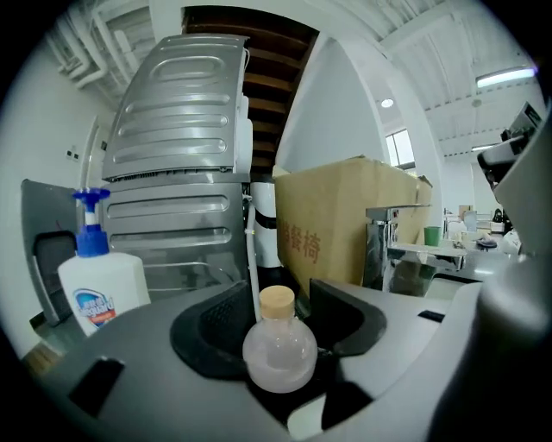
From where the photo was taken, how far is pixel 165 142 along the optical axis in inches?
11.08

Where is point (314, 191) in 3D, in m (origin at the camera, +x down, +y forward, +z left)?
(-0.081, 0.354, -0.105)

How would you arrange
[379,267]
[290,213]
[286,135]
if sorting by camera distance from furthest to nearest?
[286,135] → [290,213] → [379,267]

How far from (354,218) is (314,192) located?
136 mm

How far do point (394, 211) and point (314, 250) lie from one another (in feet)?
0.794

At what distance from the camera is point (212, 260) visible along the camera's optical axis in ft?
1.153

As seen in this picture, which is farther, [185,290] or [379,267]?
[185,290]

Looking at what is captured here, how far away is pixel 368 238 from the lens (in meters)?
0.193

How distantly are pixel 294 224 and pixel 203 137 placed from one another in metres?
0.413

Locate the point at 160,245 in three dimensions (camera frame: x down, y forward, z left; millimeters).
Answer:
(73, 295, 331)

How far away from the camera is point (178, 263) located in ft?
1.030

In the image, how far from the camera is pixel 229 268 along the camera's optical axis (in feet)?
1.216

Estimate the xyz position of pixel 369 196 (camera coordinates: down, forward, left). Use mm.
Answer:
(-48, 232, -189)

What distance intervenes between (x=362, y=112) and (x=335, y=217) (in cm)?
92.9

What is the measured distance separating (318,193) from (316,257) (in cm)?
18.1

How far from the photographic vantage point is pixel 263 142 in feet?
5.489

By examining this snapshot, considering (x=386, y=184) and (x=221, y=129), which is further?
(x=221, y=129)

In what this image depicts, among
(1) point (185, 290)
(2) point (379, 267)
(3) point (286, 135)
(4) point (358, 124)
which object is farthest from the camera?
(3) point (286, 135)

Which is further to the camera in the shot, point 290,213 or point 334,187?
point 290,213

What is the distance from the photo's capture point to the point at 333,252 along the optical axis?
306mm

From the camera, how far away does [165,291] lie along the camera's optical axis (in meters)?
0.295

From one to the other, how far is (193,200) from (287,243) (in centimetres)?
37.7

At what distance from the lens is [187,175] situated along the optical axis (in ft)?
1.044
